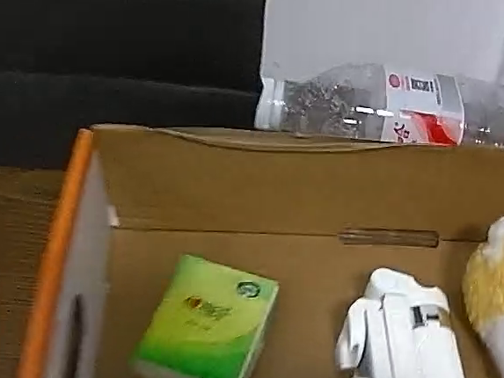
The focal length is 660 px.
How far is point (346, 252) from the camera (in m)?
0.35
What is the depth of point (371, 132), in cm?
34.8
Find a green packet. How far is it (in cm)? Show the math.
Pixel: (204, 340)
Endpoints: (156, 309), (260, 349)
Span in the image = √((260 - 156)² + (349 - 309)²) = 111 px
Real span ≈ 5.0 cm
Distance = focal length · real span / span in the image = 660 · 5.0 / 111 = 29.7 cm
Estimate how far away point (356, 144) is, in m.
0.31
